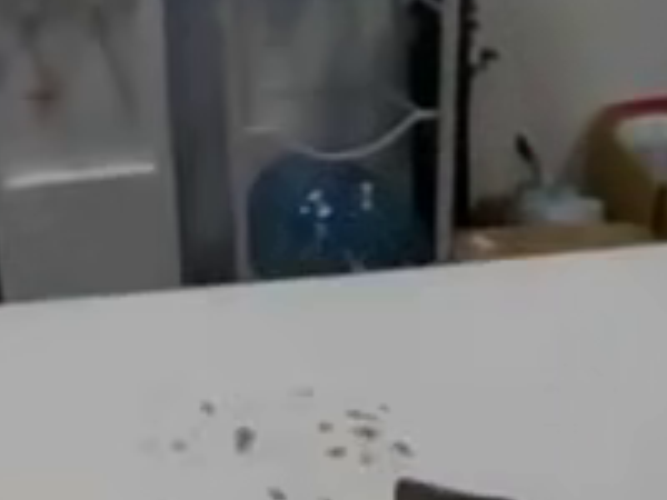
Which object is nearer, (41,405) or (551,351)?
(41,405)

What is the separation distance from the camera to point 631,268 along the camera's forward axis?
2.118ft

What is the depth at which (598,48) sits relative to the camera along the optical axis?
217.3 cm

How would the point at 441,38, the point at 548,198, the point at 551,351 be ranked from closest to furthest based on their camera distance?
the point at 551,351, the point at 441,38, the point at 548,198

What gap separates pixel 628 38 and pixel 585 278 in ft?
5.40

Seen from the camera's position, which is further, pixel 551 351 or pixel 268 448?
pixel 551 351

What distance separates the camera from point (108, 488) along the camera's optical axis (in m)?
0.46

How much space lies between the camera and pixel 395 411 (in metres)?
0.52

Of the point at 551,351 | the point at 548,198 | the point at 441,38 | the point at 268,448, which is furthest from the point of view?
the point at 548,198

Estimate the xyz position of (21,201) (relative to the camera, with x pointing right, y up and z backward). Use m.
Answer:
(-0.484, 0.075, -1.644)

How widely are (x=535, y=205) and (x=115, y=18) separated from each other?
0.83m

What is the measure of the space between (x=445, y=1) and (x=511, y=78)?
477 millimetres

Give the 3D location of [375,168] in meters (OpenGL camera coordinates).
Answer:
(0.061, 0.137, -1.880)

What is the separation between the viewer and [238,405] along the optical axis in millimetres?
520

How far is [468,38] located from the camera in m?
1.90

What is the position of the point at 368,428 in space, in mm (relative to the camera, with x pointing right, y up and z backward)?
(13, -80, -505)

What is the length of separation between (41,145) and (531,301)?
118.1 cm

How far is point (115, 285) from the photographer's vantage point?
1745 millimetres

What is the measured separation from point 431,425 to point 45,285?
130.6cm

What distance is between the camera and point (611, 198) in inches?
82.94

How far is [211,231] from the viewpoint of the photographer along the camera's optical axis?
206.5 centimetres

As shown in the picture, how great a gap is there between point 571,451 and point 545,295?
140 millimetres
